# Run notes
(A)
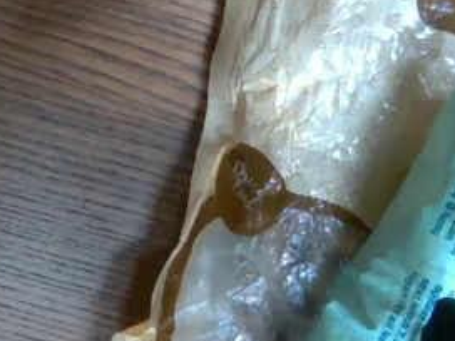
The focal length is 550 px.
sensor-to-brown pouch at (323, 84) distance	125 mm
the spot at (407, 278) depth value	116 mm
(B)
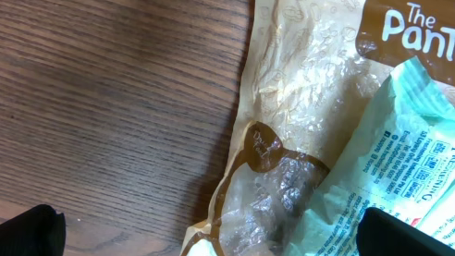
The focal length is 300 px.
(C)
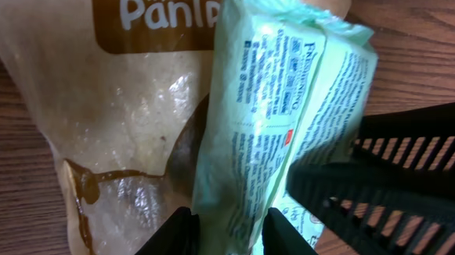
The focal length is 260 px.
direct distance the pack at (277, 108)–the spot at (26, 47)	104 mm
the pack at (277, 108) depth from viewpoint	83 mm
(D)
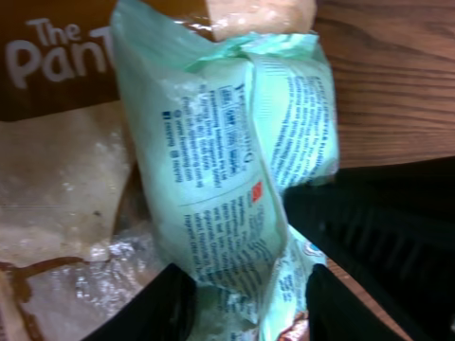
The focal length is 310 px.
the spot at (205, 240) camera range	95 mm
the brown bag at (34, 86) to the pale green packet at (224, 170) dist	75 mm
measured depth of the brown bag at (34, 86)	110 mm
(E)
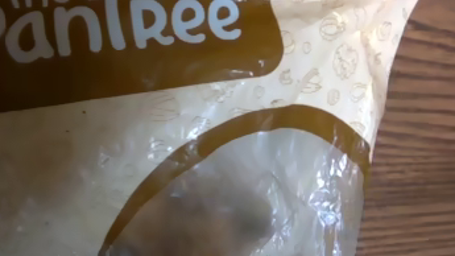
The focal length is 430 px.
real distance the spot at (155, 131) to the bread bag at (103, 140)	12 mm
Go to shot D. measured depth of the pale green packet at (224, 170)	92 mm
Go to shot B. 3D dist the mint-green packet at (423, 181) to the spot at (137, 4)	132 mm
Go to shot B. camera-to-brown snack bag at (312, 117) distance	126 mm
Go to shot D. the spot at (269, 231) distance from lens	104 mm
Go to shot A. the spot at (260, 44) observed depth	127 mm
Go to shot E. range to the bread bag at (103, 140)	105 mm
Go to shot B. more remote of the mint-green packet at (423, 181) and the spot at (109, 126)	The spot at (109, 126)
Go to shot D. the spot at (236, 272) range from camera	100 mm
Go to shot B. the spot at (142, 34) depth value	139 mm
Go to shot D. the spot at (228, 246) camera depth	97 mm
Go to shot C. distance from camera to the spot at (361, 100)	104 mm
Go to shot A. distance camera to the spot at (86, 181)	160 mm
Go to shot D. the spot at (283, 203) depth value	112 mm
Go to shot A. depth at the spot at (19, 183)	158 mm
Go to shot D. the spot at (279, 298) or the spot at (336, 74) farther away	The spot at (336, 74)
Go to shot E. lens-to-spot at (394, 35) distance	123 mm
